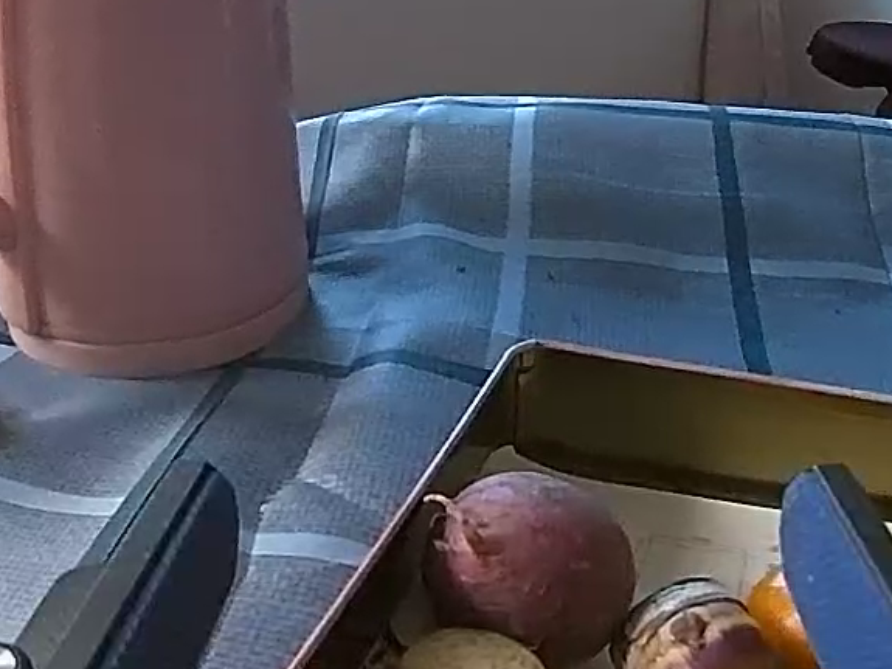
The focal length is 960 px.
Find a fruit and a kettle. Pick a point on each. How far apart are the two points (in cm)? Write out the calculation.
Fruit: at (532, 553), depth ≈ 20.0 cm
Kettle: at (135, 202), depth ≈ 33.0 cm
Gap in the image plane ≈ 16.1 cm
Depth gap = 33.0 − 20.0 = 13.0 cm
Distance = √(gap in the image plane² + depth gap²) = √(16.1² + 13.0²) = 20.7 cm
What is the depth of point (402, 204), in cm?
46.0
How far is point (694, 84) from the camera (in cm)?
258.9
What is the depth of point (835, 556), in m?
0.101
